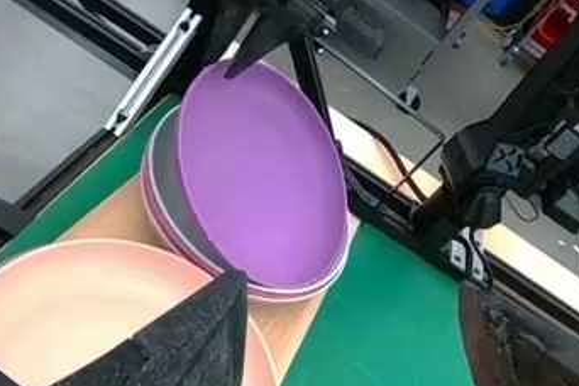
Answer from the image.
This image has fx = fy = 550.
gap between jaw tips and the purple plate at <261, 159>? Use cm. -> 38.7 cm
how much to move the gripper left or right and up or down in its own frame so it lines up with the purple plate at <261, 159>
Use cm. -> left 4.0 cm; down 8.5 cm
